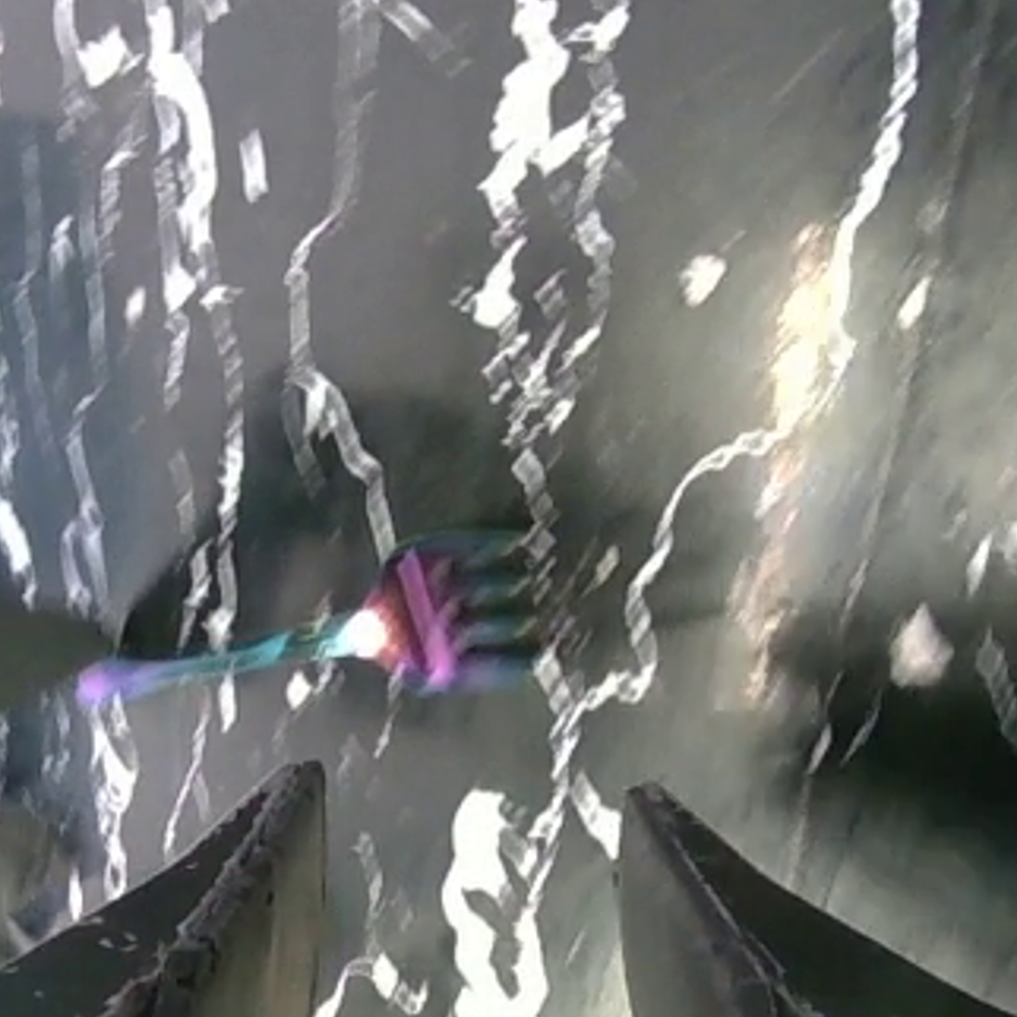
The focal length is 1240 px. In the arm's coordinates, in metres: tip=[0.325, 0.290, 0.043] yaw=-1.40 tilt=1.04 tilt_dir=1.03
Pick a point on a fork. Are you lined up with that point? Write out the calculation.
Fork: at (450, 620)
Spot straight below the gripper: (645, 750)
Error right in the picture ≈ -0.035 m
Error up in the picture ≈ 0.012 m
Picture right, in the arm's axes = (cos(yaw), sin(yaw)) = (cos(-1.40), sin(-1.40)) = (0.170, -0.985)
Picture up, in the arm's axes = (-sin(yaw), cos(yaw)) = (0.985, 0.170)
Move = error right * picture right + error up * picture up = -0.035 * (0.170, -0.985) + 0.012 * (0.985, 0.170) = (0.006, 0.037) m
Goal = tip + move = (0.325, 0.290) + (0.006, 0.037) = (0.331, 0.327) m
Distance to move = sqrt(0.006^2 + 0.037^2) = 0.037 m
Lined up (within 0.02 m)? 0.037 >= 0.02, so no
